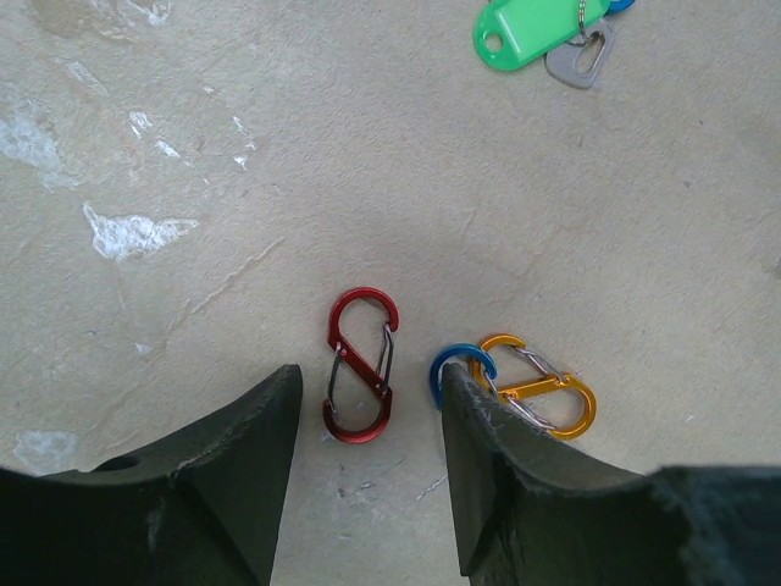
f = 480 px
Which would survive longer if the image were gradually cropped from the right: the red clip @ (345, 353) or the green-tagged key @ (521, 29)?
=> the red clip
To slide the red clip @ (345, 353) horizontally in the image until it touches the orange clip @ (554, 383), which way does the red clip @ (345, 353) move, left or right?
=> right
